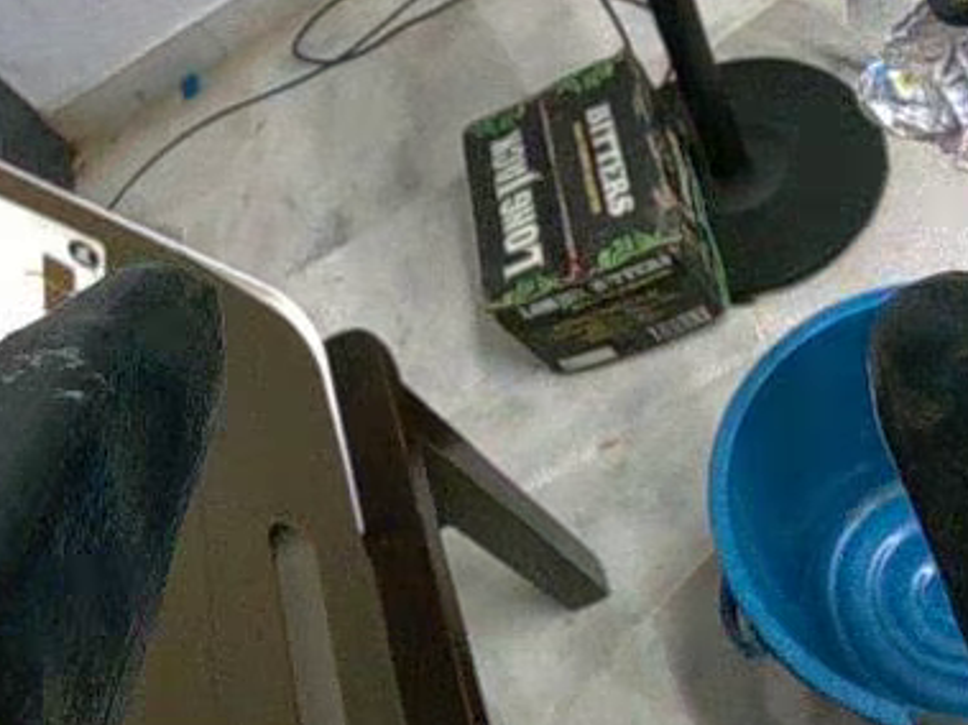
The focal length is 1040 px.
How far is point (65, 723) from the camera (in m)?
0.069
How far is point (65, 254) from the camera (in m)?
0.349
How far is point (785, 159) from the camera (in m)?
0.983
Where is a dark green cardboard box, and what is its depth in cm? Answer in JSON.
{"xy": [601, 269], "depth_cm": 86.3}
